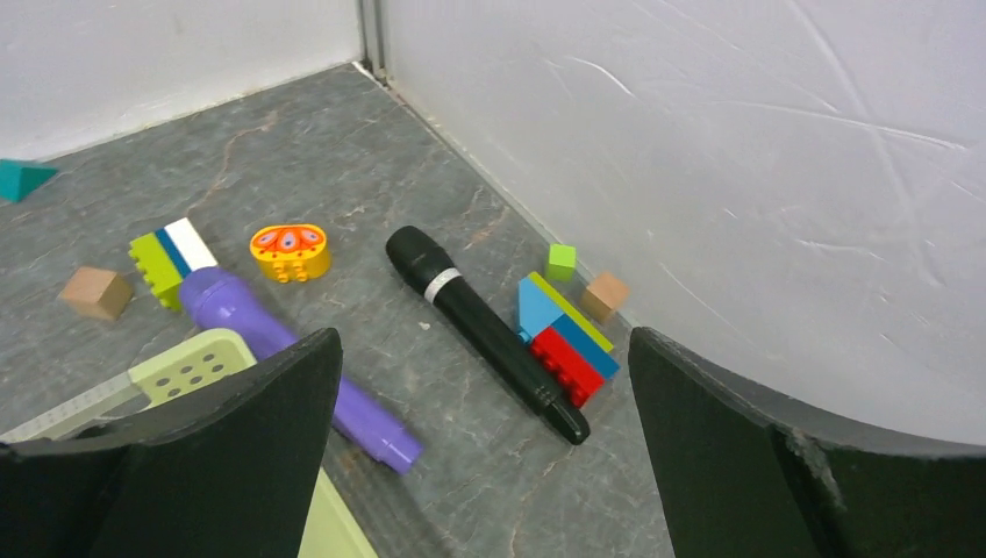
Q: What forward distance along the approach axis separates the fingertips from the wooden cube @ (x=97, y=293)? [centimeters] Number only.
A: 15.9
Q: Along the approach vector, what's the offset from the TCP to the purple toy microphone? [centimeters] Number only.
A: 14.9
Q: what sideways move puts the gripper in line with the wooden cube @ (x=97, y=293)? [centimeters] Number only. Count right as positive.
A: -31.0
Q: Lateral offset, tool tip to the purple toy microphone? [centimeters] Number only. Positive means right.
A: -20.7
